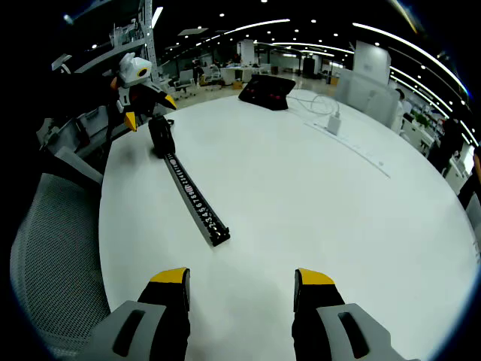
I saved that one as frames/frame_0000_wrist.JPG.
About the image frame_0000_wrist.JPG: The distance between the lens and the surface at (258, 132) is 37.7 centimeters.
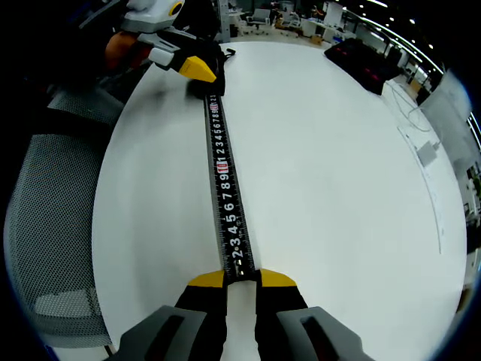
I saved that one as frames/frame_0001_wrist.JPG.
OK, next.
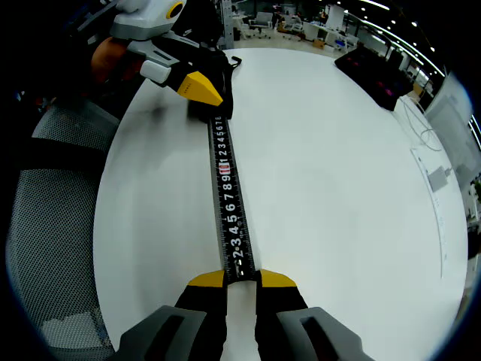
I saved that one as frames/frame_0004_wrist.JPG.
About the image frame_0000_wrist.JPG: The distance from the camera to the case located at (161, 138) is 30.7 centimeters.
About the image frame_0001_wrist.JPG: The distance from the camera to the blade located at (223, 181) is 13.6 centimeters.
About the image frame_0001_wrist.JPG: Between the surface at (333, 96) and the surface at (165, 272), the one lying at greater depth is the surface at (333, 96).
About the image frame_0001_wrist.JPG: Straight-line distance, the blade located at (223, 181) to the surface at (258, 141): 7.1 centimeters.
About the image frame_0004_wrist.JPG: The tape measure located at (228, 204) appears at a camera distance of 12.8 centimeters.
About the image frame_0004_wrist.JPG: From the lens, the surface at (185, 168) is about 17.3 centimeters away.
